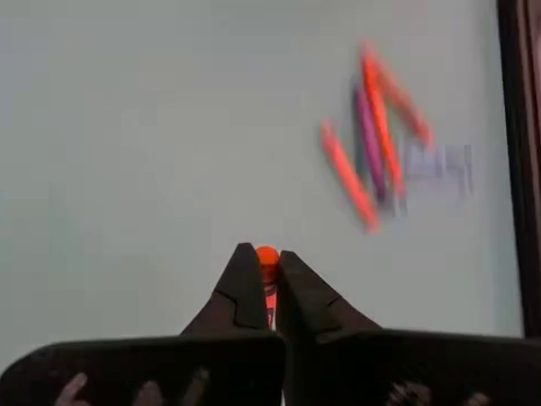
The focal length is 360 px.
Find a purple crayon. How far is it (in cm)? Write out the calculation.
Pixel: (360, 94)
Edge pixels: (359, 85), (382, 200)
Size in pixels = sqrt((382 - 359)**2 + (200 - 85)**2) = 117 px
True size ~ 9.0 cm
Depth = focal length * true size / size in pixels = 360 * 9.0 / 117 = 27.7 cm
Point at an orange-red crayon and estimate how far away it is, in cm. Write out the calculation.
Pixel: (358, 193)
Edge pixels: (322, 126), (376, 228)
Size in pixels = sqrt((376 - 322)**2 + (228 - 126)**2) = 115 px
True size ~ 8.6 cm
Depth = focal length * true size / size in pixels = 360 * 8.6 / 115 = 26.9 cm
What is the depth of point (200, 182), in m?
0.237
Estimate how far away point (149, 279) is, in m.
0.222
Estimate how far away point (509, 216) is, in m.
0.314
